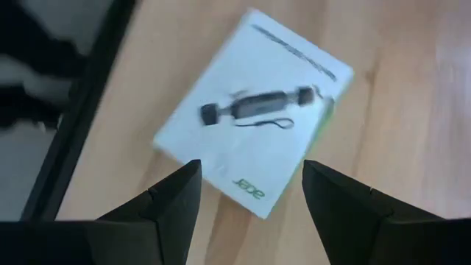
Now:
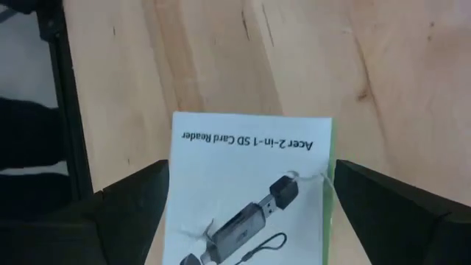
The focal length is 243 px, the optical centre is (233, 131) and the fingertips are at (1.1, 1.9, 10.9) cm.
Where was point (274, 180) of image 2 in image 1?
[302, 85]
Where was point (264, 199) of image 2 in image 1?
[291, 93]
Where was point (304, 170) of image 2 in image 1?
[324, 91]
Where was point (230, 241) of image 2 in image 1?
[251, 108]
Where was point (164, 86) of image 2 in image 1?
out of view
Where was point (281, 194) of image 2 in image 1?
[303, 97]
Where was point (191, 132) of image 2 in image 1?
[260, 27]
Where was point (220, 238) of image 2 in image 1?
[244, 103]
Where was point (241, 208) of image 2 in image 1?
[270, 89]
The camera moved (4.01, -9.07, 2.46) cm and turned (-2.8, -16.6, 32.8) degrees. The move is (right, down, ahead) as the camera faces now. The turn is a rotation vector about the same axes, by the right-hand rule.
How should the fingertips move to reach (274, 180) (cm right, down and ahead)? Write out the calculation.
Same point in image 1: (302, 85)
Lens distortion: small
Without the rotation = (302, 85) rotated by (2.8, 16.6, -32.8) degrees = (338, 12)
Parallax in y = 12 - 180 = -168 px
Pixels from centre = 12 - 131 = -119 px
Depth = (focal length · move down - pixels from centre · move ahead) / parallax = (243 · (-9.07) - (-119) · 2.46) / (-168) = (-2204.01 - (-292.74)) / (-168) = -1911.27 / (-168) = 11.4 cm
Right of the camera = (x - centre x) · depth / focal length = (274 - 233) · 11.4 / 243 = 1.9 cm
Down from the camera = (y - centre y) · depth / focal length = (180 - 131) · 11.4 / 243 = 2.3 cm
From the fingertips = (right, down, depth) - fingertips = (1.9, 2.3, 11.4) - (1.1, 1.9, 10.9) = (0.8, 0.4, 0.5) cm
Is that point where the fingertips would close? yes
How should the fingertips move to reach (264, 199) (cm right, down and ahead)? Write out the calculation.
Same point in image 1: (291, 93)
Lens distortion: small
Without the rotation = (291, 93) rotated by (2.8, 16.6, -32.8) degrees = (332, 27)
Parallax in y = 27 - 199 = -172 px
Pixels from centre = 27 - 131 = -104 px
Depth = (focal length · move down - pixels from centre · move ahead) / parallax = (243 · (-9.07) - (-104) · 2.46) / (-172) = (-2204.01 - (-255.84)) / (-172) = -1948.17 / (-172) = 11.3 cm
Right of the camera = (x - centre x) · depth / focal length = (264 - 233) · 11.3 / 243 = 1.4 cm
Down from the camera = (y - centre y) · depth / focal length = (199 - 131) · 11.3 / 243 = 3.2 cm
From the fingertips = (right, down, depth) - fingertips = (1.4, 3.2, 11.3) - (1.1, 1.9, 10.9) = (0.3, 1.3, 0.4) cm
Is that point where the fingertips would close? maybe
